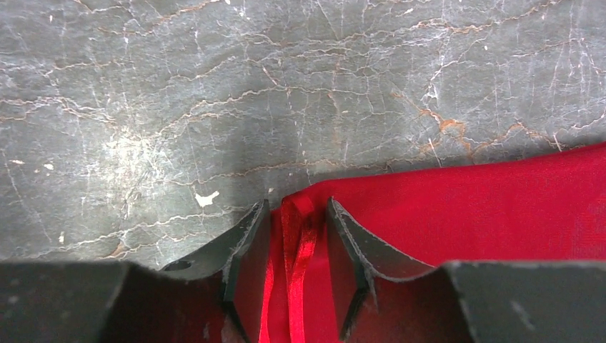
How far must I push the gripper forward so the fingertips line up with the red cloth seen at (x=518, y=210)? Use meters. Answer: 0.022 m
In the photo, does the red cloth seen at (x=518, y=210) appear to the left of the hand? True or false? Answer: false
